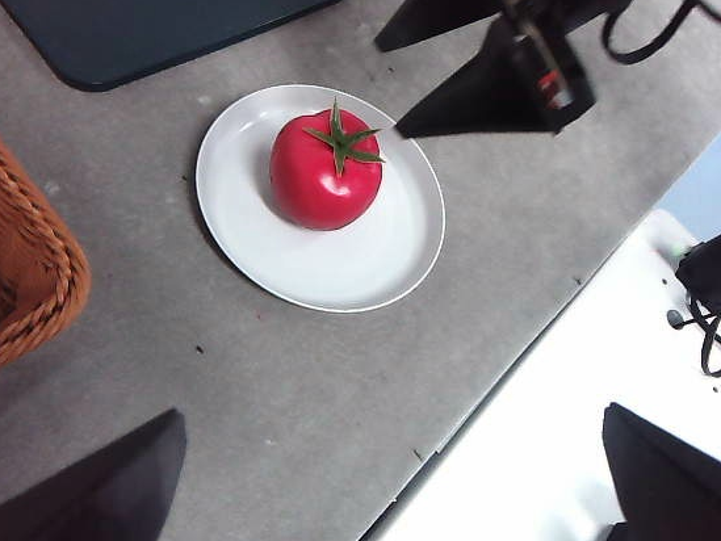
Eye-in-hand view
Q: Let's figure out how wide the plate is. Roughly is fine.
A: ~0.19 m
Q: What's the minimum gripper opening that fits around the tomato? Roughly is fine.
A: ~0.08 m
